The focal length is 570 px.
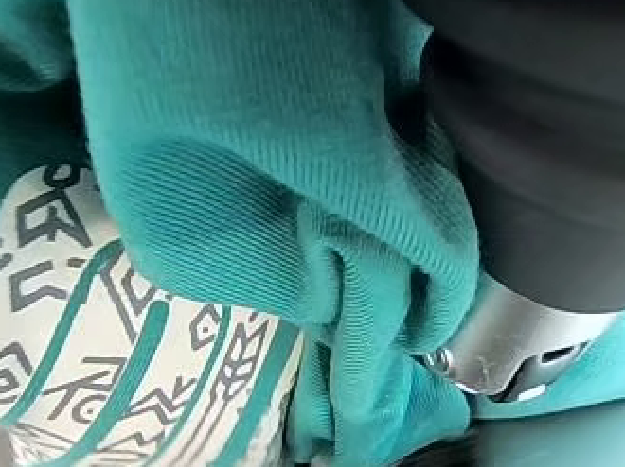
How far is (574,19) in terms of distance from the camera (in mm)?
61

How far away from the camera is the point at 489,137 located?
0.078 metres

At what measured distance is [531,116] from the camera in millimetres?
75

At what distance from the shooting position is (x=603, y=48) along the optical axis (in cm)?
6.1

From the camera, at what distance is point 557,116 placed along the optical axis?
73 mm

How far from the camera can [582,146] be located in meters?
0.076

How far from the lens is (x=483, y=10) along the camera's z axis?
0.217ft
